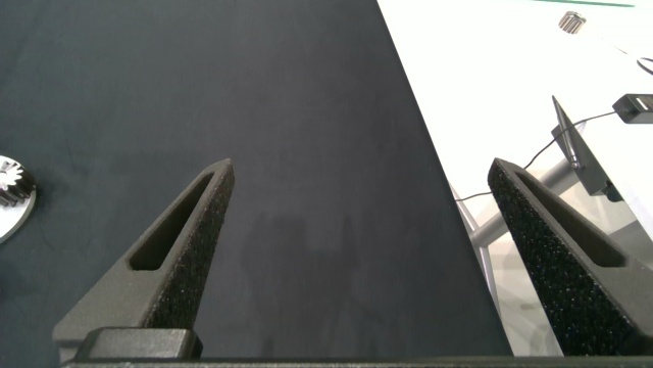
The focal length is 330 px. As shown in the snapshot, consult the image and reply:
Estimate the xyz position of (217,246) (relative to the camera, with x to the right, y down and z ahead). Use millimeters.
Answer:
(-130, 71, 379)

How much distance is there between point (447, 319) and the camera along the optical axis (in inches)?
14.51

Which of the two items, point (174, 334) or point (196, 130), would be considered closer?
point (174, 334)

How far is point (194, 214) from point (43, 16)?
27.13 inches

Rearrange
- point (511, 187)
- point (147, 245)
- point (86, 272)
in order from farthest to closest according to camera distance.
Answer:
point (86, 272)
point (511, 187)
point (147, 245)

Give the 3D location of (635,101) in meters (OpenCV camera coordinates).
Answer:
(0.550, -0.149, 0.595)

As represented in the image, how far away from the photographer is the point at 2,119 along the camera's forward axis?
0.432 m

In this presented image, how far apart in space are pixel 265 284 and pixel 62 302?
20.0cm

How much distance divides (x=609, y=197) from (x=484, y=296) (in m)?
0.377

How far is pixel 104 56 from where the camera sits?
515mm

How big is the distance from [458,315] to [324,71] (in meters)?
0.420

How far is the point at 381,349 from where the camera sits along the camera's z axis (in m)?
0.344

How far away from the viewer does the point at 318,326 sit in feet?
1.141

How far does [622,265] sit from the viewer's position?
78 mm

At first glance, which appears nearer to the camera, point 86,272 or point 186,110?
point 86,272

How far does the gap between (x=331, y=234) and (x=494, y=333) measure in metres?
0.214

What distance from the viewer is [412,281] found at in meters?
0.387

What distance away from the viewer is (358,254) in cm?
39.7

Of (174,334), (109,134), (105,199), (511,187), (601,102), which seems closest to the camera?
(174,334)

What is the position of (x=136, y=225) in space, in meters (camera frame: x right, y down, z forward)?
(-0.225, 0.047, 0.380)

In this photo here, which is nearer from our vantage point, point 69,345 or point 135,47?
point 69,345

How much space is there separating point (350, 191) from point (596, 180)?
0.481m

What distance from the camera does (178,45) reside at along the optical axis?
0.550m
